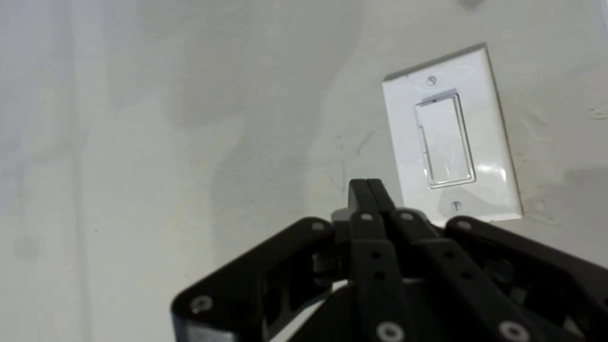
Looking from the screw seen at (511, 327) in the image, is the switch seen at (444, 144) up or down?
[A] down [B] up
-> [B]
i need to know: does the screw go farther from the camera or closer to the camera when it's moved to the switch?
[A] farther [B] closer
-> [A]
what sideways direction should the screw move in to be centred in the image horizontally?
[A] right [B] left
-> [B]
